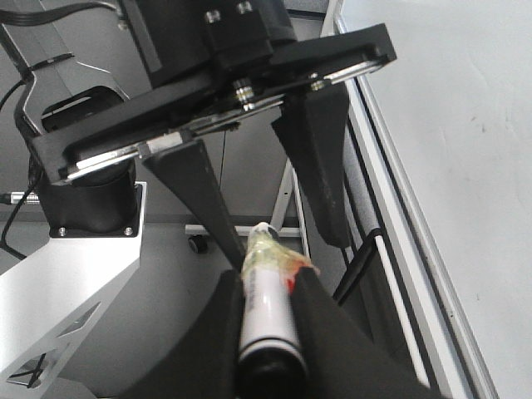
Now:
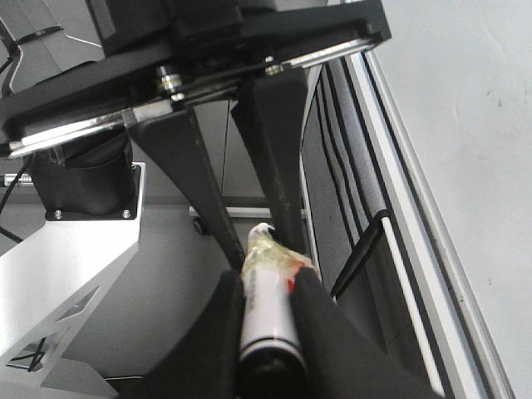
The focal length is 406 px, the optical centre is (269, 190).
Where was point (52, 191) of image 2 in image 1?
[58, 209]
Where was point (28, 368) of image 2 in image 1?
[27, 385]
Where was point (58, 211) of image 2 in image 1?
[62, 228]
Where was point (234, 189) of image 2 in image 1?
[231, 207]
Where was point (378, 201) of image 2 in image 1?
[371, 220]
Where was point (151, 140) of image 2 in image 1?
[165, 168]
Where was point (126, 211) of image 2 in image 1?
[128, 229]
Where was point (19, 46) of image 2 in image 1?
[33, 72]
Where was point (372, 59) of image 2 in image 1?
[365, 84]
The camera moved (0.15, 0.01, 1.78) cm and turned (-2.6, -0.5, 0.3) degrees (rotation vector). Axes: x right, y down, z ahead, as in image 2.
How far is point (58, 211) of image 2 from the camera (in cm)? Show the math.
Match in image 1: (62, 228)
Lens distortion: small
Corrected for the turn = (62, 228) rotated by (2.6, 0.5, -0.3) degrees = (67, 210)
Shift in x = 67 - 58 = 9 px, too small to triangulate
Estimated depth ~ 43.7 cm
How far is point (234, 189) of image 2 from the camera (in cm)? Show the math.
Match in image 1: (231, 207)
Lens distortion: small
Corrected for the turn = (231, 207) rotated by (2.6, 0.5, -0.3) degrees = (235, 189)
Shift in x = 235 - 234 = 1 px, too small to triangulate
Estimated depth ~ 131.8 cm
